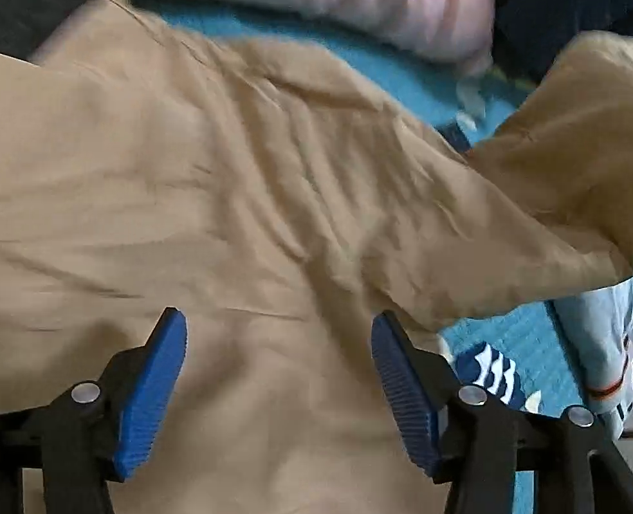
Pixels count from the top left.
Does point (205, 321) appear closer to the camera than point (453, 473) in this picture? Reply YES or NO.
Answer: NO
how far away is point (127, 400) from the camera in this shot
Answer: 74 mm
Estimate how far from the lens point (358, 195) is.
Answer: 216 mm
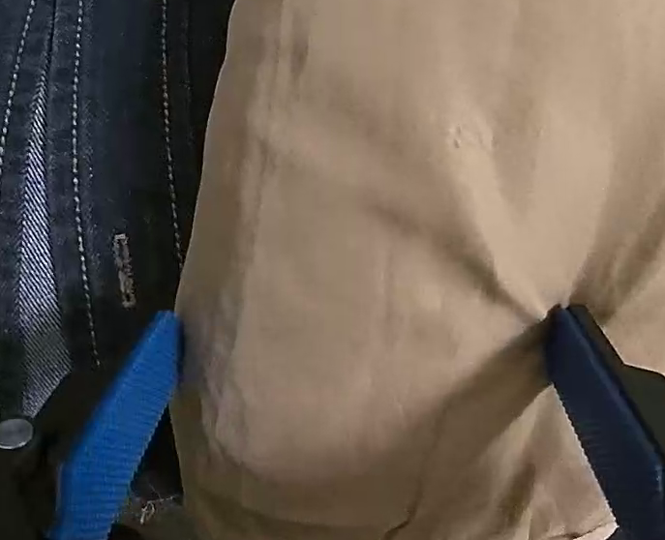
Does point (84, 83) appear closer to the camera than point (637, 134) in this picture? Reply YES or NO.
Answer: NO
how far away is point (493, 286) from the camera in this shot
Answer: 110 mm
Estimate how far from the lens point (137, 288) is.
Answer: 149 mm
